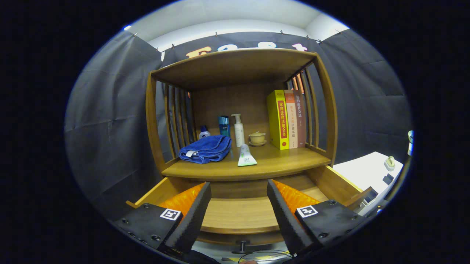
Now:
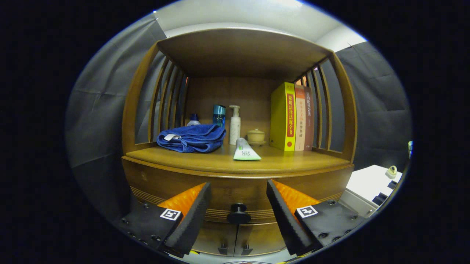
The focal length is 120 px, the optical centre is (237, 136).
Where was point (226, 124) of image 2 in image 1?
[231, 130]
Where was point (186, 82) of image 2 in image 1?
[189, 97]
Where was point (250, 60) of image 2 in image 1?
[240, 73]
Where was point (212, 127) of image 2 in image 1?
[219, 139]
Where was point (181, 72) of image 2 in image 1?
[182, 90]
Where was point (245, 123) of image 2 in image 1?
[247, 127]
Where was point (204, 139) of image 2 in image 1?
[215, 151]
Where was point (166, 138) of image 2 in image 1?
[187, 154]
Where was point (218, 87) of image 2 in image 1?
[218, 98]
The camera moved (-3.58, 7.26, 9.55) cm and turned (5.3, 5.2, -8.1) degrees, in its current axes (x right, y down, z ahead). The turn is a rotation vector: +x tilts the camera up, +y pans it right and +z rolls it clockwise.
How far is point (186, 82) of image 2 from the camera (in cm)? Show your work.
In image 1: (189, 97)
Lens distortion: too large to triangulate
Depth ≈ 48.5 cm
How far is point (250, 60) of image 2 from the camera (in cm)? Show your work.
In image 1: (240, 73)
Lens distortion: too large to triangulate
Depth ≈ 36.2 cm
